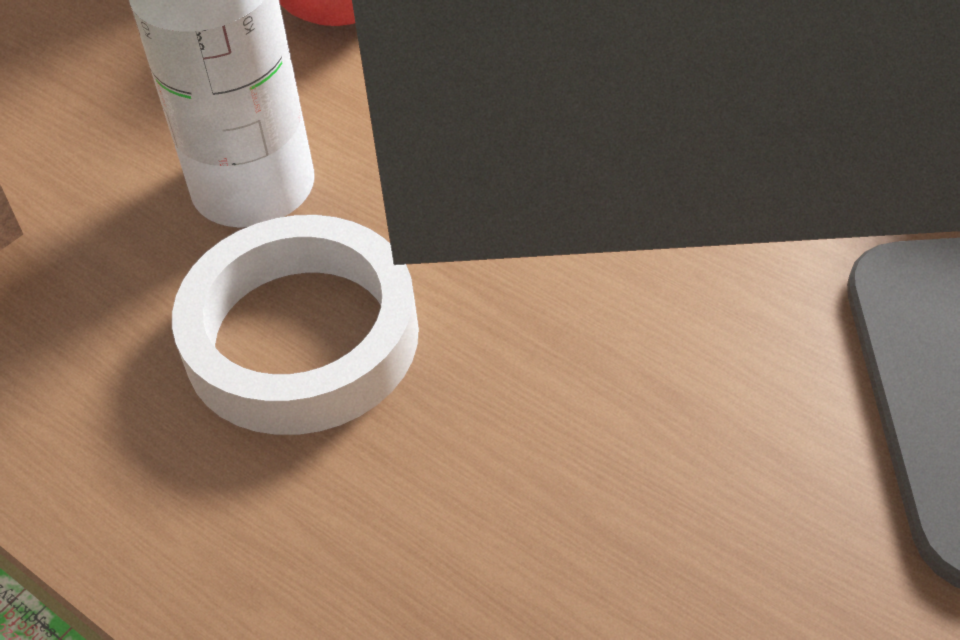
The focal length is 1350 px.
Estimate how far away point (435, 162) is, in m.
0.42
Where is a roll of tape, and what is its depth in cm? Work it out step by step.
Location: (312, 390)
Edges: (176, 343), (414, 307)
Size in the image = √((414 - 176)² + (343 - 307)²) = 241 px
Real size ≈ 9.9 cm
Distance from the camera = focal length × real size / size in the image = 1350 × 9.9 / 241 = 55.5 cm
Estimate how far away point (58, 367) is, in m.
0.58
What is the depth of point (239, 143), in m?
0.59
